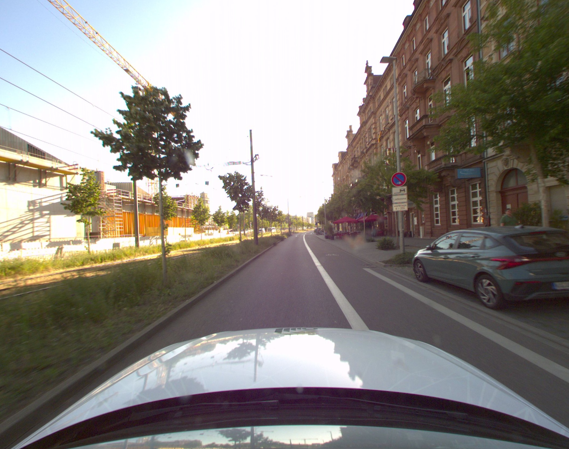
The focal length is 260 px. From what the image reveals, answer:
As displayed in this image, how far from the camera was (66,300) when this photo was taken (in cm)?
486

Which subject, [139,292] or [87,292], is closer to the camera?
[87,292]

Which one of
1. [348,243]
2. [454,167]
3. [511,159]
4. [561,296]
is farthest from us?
[348,243]

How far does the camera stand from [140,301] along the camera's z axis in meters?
5.83

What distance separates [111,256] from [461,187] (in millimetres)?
23025

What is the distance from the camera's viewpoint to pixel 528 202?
1252 cm

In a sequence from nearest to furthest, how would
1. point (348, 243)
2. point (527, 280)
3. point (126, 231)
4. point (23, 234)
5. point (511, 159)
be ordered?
point (527, 280), point (511, 159), point (348, 243), point (23, 234), point (126, 231)

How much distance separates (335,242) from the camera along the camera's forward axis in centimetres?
2844

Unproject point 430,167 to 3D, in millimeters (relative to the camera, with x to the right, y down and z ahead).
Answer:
(10925, -4245, 19361)

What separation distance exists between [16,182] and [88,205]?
69.9ft

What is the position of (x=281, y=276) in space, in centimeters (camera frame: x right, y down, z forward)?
(-10, 173, 886)

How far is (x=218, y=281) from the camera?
7.54 metres

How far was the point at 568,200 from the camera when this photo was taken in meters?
10.4

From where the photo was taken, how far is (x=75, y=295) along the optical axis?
4.90 meters

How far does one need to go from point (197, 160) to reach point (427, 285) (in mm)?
7170

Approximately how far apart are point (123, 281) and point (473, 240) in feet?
24.9

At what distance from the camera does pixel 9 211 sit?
2894 centimetres

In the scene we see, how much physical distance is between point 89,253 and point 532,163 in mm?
22423

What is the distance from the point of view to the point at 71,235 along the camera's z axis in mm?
35523

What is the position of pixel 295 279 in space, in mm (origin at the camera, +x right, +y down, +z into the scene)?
(382, 1745, 8460)

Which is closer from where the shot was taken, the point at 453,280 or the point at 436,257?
the point at 453,280

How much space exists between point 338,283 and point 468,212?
14204 millimetres

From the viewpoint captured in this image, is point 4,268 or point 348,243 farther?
point 348,243
